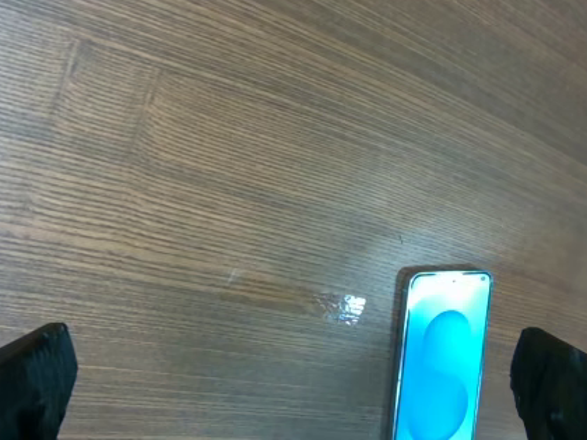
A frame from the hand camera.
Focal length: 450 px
Current distance from fingertips to the phone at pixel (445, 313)?
About 22.9cm.
